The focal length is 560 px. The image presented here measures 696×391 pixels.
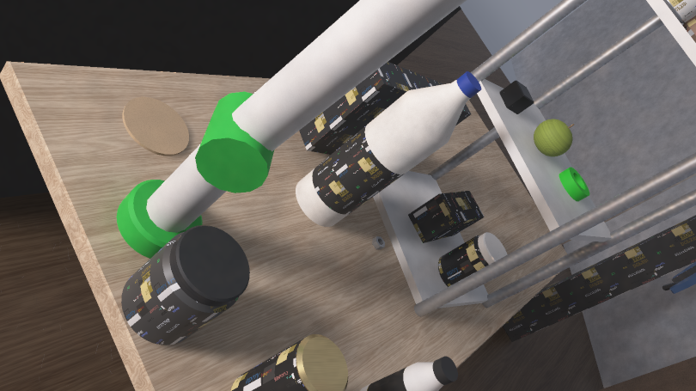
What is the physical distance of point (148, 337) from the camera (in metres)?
0.554

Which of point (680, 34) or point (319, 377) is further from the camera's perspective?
point (680, 34)

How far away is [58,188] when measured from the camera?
0.596 m

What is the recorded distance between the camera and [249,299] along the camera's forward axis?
68.4 centimetres

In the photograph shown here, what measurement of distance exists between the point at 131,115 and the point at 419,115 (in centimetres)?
36.3

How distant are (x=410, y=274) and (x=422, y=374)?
0.280 metres

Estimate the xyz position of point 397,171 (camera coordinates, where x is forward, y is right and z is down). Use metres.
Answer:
(0.769, 0.068, -0.033)

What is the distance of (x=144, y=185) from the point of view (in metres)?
0.619

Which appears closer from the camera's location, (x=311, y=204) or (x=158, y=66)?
(x=311, y=204)

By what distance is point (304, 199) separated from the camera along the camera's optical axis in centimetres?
83.7

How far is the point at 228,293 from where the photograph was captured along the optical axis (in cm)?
52.5

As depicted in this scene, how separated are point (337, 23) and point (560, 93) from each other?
68.7 cm

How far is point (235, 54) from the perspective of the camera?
1.243 meters

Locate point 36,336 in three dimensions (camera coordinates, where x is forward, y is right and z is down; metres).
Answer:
(1.194, -0.661, 0.299)

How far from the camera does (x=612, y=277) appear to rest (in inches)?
90.30

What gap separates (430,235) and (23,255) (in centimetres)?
91.7

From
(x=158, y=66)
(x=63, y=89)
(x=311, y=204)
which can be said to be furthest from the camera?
(x=158, y=66)
